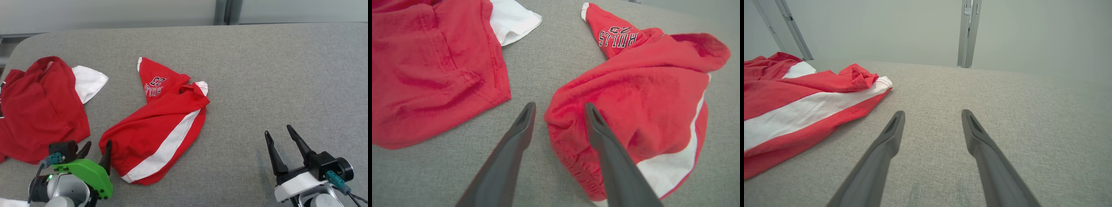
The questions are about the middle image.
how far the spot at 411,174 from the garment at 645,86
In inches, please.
9.4 inches
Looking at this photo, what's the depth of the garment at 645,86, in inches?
4.7 inches
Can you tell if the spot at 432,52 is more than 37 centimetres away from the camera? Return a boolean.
False
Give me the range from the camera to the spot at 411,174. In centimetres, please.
13.3 centimetres
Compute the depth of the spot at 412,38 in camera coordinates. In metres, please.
0.158 metres
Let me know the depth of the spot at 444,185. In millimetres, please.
134 millimetres
